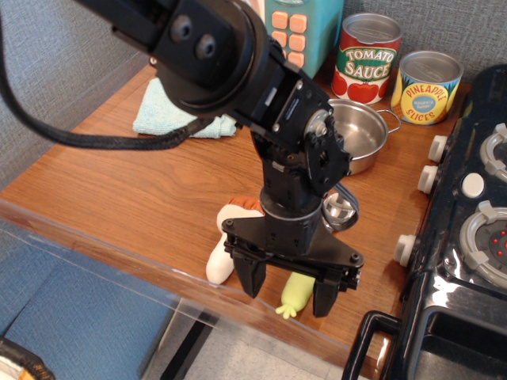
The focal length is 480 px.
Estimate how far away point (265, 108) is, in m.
0.220
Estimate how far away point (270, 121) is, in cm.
22.5
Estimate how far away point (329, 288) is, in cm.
32.9
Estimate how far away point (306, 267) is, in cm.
34.0
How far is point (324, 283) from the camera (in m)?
0.329
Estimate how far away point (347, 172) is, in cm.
29.9
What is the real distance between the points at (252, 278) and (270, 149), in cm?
11.8
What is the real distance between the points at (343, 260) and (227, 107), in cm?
17.0
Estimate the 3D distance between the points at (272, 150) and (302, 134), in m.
0.046
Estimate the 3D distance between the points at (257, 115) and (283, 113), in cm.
1.3
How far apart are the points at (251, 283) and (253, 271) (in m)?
0.010
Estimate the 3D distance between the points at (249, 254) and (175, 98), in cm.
17.7
